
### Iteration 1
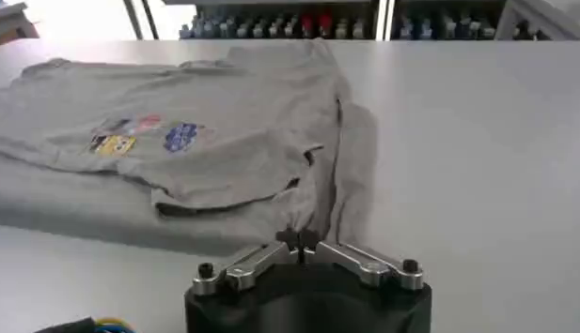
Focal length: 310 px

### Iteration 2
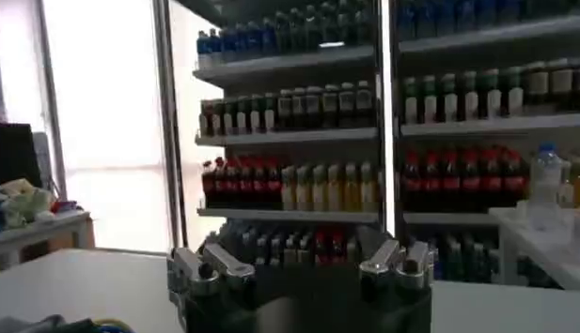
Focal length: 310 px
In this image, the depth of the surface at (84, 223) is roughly 137.5 centimetres.
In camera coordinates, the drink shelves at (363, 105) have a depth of 134.1 centimetres.
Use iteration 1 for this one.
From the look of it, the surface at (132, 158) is 32.0 centimetres from the camera.
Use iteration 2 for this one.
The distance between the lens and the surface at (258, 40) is 149.8 centimetres.
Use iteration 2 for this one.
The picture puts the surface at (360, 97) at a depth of 134.4 centimetres.
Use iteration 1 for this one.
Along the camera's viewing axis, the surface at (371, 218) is 26.1 centimetres out.
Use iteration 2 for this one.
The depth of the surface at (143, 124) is 246.7 centimetres.
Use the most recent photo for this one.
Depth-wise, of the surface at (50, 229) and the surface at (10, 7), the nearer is the surface at (50, 229).
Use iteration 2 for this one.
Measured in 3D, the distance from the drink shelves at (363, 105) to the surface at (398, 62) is 21.9 centimetres.
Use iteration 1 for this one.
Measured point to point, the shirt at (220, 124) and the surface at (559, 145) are 36.2 centimetres apart.
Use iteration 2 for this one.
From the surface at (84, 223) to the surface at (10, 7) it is 260.3 centimetres.
